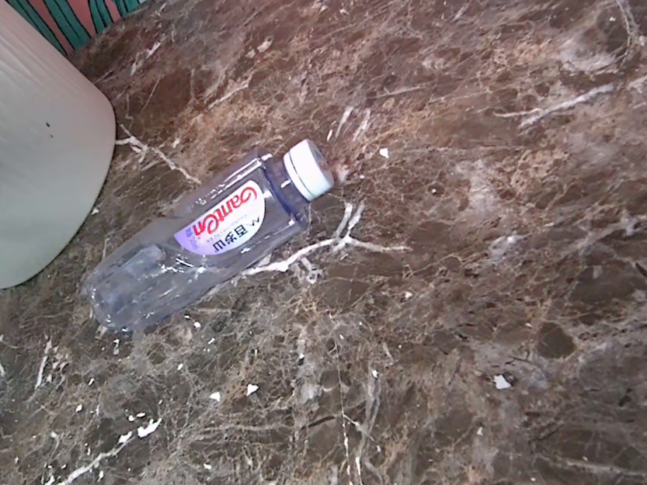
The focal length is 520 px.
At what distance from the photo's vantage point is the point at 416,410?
261 mm

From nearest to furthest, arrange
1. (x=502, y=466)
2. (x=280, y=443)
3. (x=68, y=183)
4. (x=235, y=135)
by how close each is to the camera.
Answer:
(x=502, y=466) < (x=280, y=443) < (x=235, y=135) < (x=68, y=183)

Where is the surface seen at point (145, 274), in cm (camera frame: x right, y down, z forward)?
(-11.6, 2.1, 33.9)

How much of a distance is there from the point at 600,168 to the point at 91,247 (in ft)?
1.31

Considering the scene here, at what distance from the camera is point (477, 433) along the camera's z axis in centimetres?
24.2

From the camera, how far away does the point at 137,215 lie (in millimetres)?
452

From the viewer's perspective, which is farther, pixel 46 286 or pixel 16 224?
pixel 46 286

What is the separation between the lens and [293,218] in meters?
0.32

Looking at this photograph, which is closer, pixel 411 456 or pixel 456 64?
pixel 411 456

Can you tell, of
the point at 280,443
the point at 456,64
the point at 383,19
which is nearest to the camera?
the point at 280,443

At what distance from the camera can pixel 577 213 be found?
10.38 inches

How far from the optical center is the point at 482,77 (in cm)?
32.8

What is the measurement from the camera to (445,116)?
330mm

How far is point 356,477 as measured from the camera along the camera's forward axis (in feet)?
0.86

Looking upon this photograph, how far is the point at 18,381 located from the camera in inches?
17.31

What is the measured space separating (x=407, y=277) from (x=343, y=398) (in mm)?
73

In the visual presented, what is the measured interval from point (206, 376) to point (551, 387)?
0.689 ft

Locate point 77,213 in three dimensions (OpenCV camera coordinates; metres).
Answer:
(-0.224, -0.022, 0.478)

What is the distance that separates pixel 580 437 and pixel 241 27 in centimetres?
41.4

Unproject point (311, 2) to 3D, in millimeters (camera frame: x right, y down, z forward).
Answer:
(-10, -184, 448)

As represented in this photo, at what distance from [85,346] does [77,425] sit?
0.196ft

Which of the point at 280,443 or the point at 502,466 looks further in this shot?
the point at 280,443

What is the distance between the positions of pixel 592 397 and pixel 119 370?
0.31m
